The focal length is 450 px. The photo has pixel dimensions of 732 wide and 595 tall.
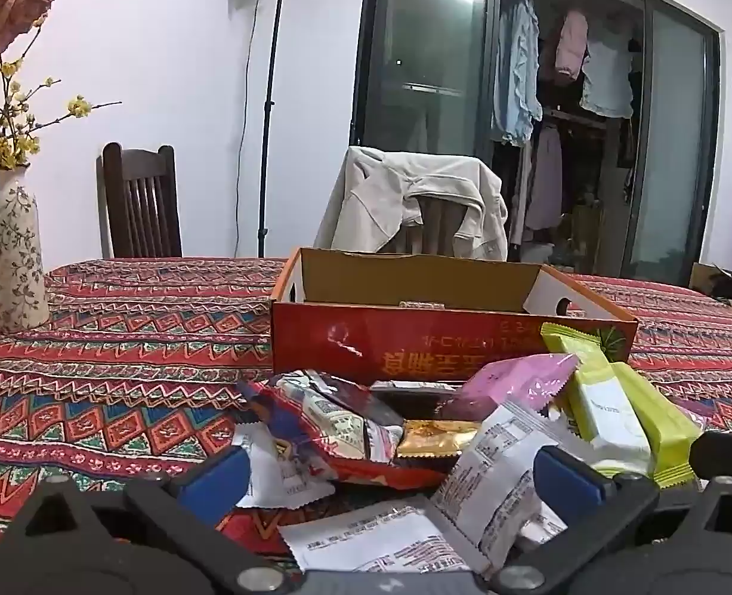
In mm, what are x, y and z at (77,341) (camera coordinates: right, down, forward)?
(-308, 38, 401)

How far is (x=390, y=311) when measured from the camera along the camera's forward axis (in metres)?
0.336

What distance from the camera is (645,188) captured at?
2271mm

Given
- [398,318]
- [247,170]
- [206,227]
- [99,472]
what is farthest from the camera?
[247,170]

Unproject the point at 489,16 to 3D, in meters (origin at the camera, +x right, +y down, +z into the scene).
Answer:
(0.602, -1.467, 1.906)

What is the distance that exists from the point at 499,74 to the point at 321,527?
2.916 meters

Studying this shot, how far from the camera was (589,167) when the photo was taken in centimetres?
362.2

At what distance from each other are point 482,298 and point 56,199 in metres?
0.733

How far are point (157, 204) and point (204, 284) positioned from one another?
622 mm

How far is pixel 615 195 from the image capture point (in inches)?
138.08

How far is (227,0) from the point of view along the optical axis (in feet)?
4.878

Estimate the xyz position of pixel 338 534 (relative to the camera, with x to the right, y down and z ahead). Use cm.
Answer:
(-1.4, 11.1, 19.0)

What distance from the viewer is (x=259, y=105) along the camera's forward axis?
5.756 ft

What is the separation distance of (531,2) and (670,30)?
3.035 feet

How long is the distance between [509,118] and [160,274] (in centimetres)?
247.8

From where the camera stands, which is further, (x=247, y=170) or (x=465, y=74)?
(x=465, y=74)

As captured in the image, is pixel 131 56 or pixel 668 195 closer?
pixel 131 56

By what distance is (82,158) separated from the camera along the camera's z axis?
2.344ft

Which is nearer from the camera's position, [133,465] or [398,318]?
[133,465]

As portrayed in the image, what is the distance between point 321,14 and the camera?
1.743 metres

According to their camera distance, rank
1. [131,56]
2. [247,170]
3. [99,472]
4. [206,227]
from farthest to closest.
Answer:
1. [247,170]
2. [206,227]
3. [131,56]
4. [99,472]

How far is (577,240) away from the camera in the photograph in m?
3.850

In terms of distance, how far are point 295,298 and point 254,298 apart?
0.355ft
